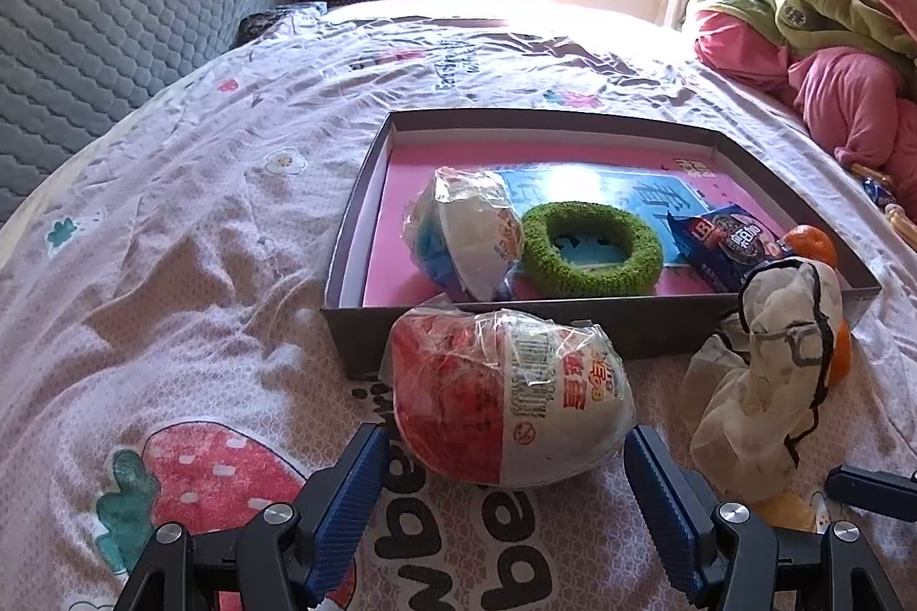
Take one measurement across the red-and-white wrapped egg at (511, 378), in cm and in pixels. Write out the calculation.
Real size ≈ 5.0 cm
Edge pixels: (493, 486), (523, 312)
Size in pixels = √((523 − 493)² + (486 − 312)²) = 177 px
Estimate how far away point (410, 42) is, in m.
0.54
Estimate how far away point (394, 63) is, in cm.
45.7
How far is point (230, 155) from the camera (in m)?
0.26
